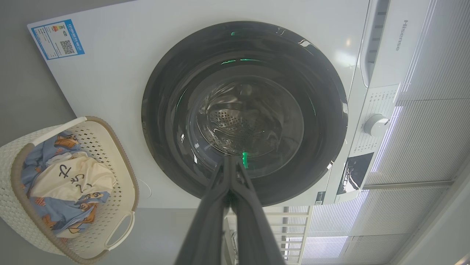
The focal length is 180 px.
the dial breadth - 5cm
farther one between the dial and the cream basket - the cream basket
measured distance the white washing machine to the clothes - 31cm
